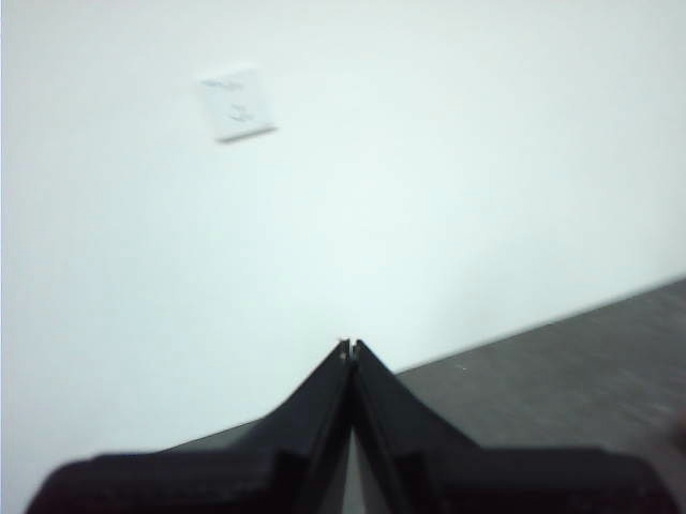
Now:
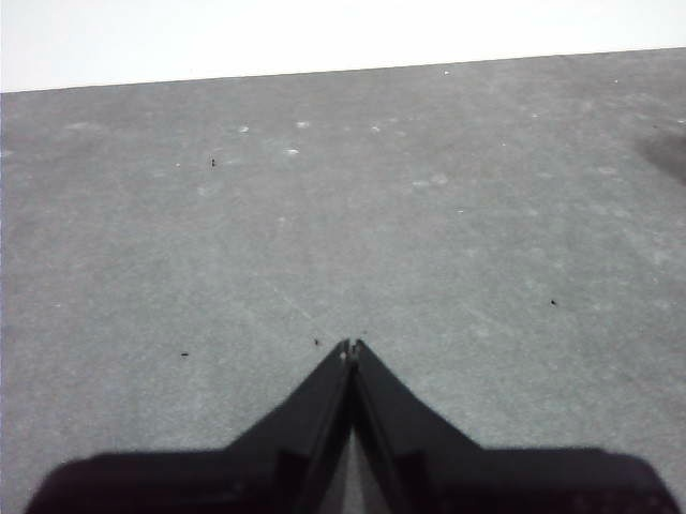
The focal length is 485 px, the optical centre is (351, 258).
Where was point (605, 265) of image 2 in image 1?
out of view
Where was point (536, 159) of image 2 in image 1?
hidden
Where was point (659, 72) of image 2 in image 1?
[627, 332]
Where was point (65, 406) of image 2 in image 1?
out of view
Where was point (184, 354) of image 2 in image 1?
out of view
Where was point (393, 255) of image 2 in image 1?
out of view
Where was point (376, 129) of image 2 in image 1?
hidden
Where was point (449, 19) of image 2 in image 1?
[447, 321]
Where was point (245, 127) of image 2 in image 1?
hidden
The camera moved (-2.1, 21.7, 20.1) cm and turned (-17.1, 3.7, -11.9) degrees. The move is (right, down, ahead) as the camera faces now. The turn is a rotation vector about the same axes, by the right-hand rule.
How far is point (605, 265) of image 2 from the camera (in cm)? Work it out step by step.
In image 1: out of view, so can't triangulate
Depth ≈ 32.7 cm
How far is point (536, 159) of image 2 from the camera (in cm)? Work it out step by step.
In image 1: hidden, so can't triangulate
Depth ≈ 46.0 cm
